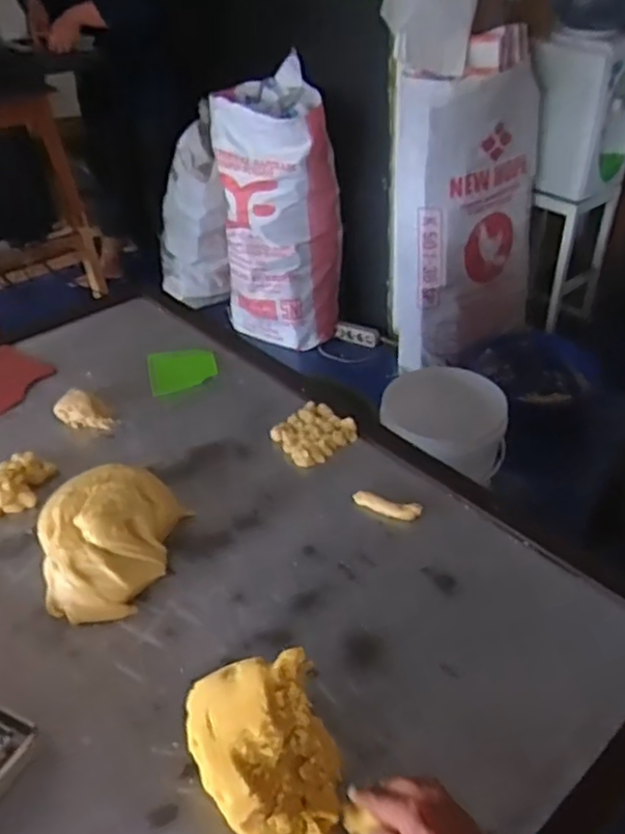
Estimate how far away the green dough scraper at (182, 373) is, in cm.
109.6
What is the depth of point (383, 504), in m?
0.85
